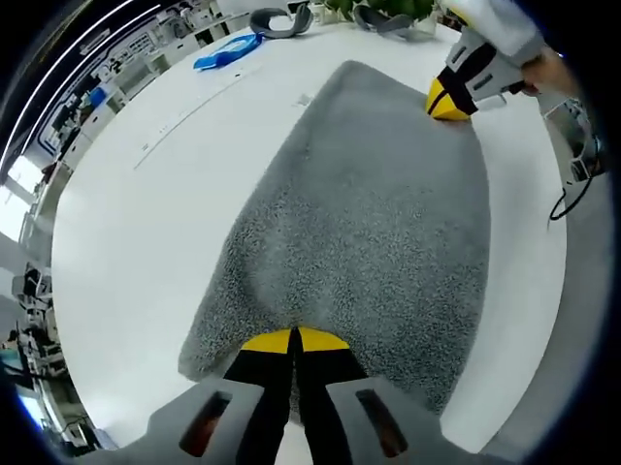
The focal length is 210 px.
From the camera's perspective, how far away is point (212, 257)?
0.494 feet

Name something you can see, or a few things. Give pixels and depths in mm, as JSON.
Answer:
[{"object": "white table", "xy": [126, 242], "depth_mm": 176}, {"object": "grey towel", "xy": [378, 223], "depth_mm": 128}]

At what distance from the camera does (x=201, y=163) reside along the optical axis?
0.191 m

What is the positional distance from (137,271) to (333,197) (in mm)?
203

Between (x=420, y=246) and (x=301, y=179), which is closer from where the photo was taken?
(x=420, y=246)

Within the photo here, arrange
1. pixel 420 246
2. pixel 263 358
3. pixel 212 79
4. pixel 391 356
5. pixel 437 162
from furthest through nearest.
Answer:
pixel 212 79 → pixel 437 162 → pixel 420 246 → pixel 391 356 → pixel 263 358

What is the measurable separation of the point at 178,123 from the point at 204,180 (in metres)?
0.166

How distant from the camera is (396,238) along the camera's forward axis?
123 mm

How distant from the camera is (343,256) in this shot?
0.410ft

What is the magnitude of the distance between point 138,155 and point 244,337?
1.083ft

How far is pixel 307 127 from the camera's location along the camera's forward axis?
177 millimetres

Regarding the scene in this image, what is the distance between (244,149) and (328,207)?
0.111 meters

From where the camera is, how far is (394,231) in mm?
125

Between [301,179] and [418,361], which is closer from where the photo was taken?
[418,361]

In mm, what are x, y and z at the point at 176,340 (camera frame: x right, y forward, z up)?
(-105, 130, -87)

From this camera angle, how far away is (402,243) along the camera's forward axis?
0.121 m

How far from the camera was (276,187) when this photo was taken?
15.3 cm

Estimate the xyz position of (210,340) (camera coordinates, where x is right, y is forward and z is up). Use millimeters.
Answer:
(-59, 110, -67)
